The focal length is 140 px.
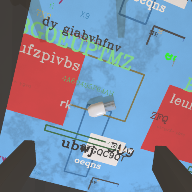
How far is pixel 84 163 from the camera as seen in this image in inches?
9.13

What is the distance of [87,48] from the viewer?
19.3cm

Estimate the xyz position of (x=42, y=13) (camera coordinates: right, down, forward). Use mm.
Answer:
(-67, -104, 178)

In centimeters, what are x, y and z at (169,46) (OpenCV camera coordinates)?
(9.9, -6.7, 20.2)

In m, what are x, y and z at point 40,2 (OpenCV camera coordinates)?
(-0.069, -0.116, 0.175)

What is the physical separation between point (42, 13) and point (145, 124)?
21.0 centimetres

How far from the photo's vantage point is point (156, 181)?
25.2 cm

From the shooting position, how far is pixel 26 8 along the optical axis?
176 millimetres

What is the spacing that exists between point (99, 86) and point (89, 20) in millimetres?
86

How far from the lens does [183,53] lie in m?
0.206

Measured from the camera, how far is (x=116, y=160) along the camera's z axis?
0.773ft

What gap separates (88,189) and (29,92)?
188 mm

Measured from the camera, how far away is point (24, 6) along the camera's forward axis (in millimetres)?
175

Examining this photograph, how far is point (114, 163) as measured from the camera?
237 millimetres

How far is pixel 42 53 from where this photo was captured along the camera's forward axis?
0.189m

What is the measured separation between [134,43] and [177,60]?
0.065 metres
